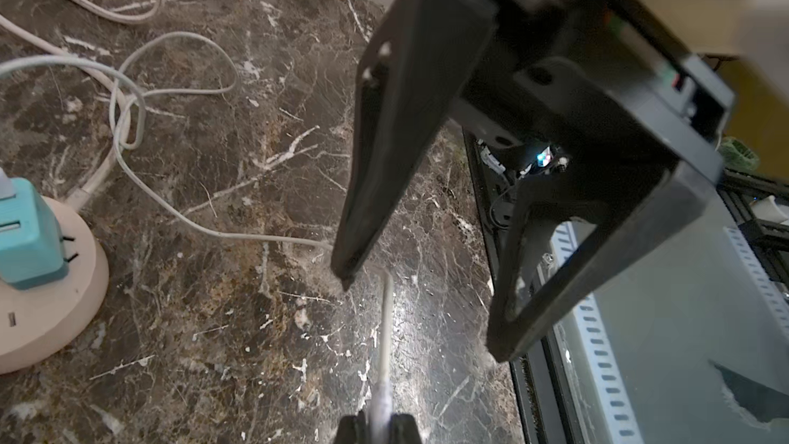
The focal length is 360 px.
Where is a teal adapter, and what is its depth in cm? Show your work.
Position in the image: (14, 224)
Endpoints: (5, 197), (29, 287)
Apparent size = sqrt((29 - 5)**2 + (287 - 197)**2) = 93 px
True size ~ 4.9 cm
Depth = focal length * true size / apparent size = 360 * 4.9 / 93 = 19.0 cm
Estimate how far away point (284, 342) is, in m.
0.270
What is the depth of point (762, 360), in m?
0.446
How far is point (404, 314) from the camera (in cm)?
31.5
